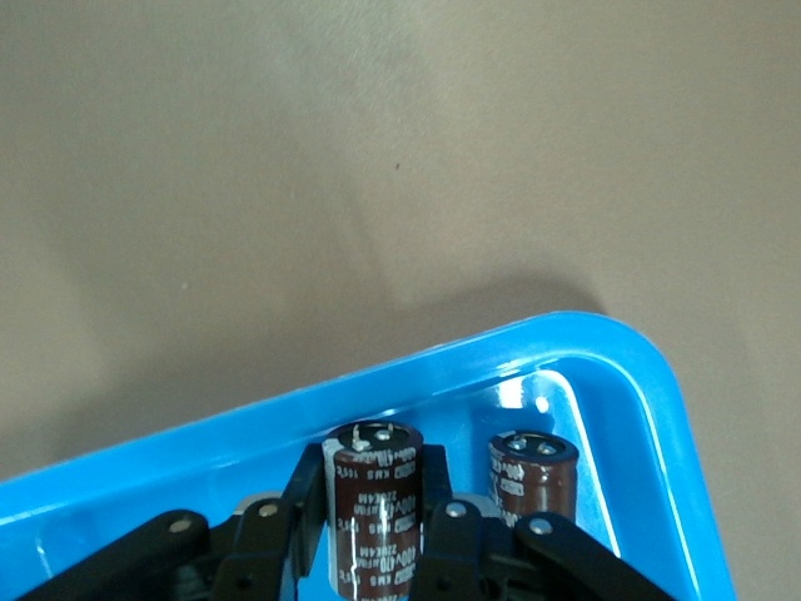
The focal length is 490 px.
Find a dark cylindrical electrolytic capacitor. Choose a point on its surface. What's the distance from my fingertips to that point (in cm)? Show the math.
Where the fingertips would meet: at (374, 489), depth ≈ 16.4 cm
Dark cylindrical electrolytic capacitor: at (532, 463), depth ≈ 15.2 cm
Ahead = object depth − fingertip depth = 15.2 − 16.4 = -1.2 cm
Right of the fingertips ≈ 5.1 cm
Down from the fingertips ≈ -1.3 cm
Straight-line distance = √(ahead² + right² + down²) = √((-1.2)² + 5.1² + (-1.3)²) = 5.4 cm
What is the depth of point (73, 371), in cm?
18.4
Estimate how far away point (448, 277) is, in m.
0.177
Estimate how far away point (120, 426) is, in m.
0.185
